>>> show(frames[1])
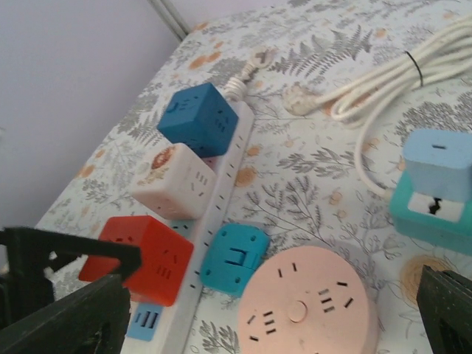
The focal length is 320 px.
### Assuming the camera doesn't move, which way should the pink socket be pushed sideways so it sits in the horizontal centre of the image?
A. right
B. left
B

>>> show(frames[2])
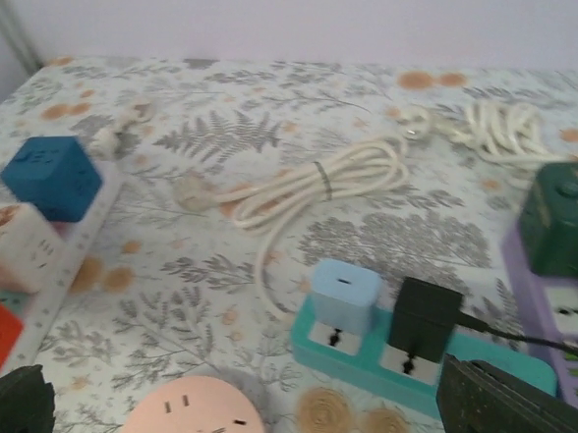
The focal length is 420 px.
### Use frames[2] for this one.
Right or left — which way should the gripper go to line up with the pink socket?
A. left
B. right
A

